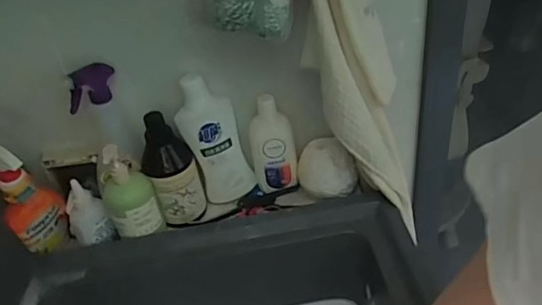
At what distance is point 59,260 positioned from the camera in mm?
812

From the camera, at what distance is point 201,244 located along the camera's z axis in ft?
2.561

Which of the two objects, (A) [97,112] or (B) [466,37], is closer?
(A) [97,112]

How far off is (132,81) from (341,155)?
35.7 cm

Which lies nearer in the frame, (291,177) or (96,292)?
(96,292)

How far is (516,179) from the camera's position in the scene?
26.8 centimetres

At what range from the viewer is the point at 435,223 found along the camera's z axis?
1.633m

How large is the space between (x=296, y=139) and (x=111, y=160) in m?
0.320

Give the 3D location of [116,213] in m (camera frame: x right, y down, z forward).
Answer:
(-0.245, 0.098, 0.796)

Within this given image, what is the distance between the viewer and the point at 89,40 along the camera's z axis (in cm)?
74.2

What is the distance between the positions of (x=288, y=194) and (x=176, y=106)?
0.252 metres

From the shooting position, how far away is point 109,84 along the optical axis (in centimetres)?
76.8

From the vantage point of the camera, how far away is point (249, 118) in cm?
83.8

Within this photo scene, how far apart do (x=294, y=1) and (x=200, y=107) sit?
24.9 centimetres

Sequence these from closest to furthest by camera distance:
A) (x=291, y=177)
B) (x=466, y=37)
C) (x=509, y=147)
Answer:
(x=509, y=147), (x=291, y=177), (x=466, y=37)

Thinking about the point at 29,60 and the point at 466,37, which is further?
the point at 466,37

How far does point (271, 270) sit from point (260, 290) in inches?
1.69

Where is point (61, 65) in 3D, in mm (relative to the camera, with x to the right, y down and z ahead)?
(-317, -132, 763)

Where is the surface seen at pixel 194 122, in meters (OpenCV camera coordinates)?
(-0.122, -0.048, 0.799)

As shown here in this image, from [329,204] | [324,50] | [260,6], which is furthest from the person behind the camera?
[329,204]

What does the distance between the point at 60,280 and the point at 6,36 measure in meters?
0.376

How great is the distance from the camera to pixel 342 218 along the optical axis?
0.781 metres

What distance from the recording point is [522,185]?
0.264m
